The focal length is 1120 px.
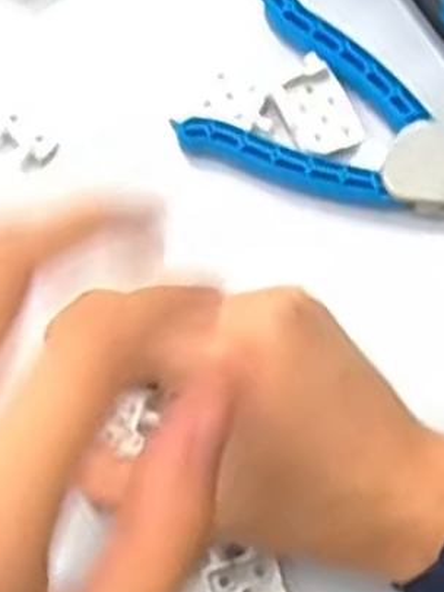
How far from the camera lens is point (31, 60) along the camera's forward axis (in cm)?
43.4

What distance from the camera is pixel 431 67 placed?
442mm

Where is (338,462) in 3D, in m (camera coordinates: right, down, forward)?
(0.035, 0.050, 0.335)

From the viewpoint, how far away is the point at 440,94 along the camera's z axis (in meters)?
0.439

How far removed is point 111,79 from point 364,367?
154 mm

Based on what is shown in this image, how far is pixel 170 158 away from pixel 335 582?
0.166 metres

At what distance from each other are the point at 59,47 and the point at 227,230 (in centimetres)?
9.6

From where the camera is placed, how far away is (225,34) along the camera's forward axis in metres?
0.435

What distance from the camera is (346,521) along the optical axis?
0.337 meters

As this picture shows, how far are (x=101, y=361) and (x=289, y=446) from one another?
0.460 ft

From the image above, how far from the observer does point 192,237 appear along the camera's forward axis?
42.6 cm

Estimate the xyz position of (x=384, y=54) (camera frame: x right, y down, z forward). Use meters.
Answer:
(0.063, -0.093, 0.448)

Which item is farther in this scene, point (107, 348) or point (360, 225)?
point (360, 225)

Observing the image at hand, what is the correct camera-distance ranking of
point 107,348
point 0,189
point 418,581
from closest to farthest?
point 107,348, point 418,581, point 0,189

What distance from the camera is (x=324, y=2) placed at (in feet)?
1.475

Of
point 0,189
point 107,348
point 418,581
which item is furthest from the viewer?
point 0,189

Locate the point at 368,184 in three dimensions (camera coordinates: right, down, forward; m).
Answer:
(0.052, -0.039, 0.408)

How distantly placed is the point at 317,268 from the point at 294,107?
6.1 centimetres

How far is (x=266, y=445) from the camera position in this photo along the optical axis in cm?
32.5

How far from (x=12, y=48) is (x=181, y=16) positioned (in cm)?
6.6

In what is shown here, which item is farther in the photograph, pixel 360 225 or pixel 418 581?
pixel 360 225

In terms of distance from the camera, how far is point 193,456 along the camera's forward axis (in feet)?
0.691
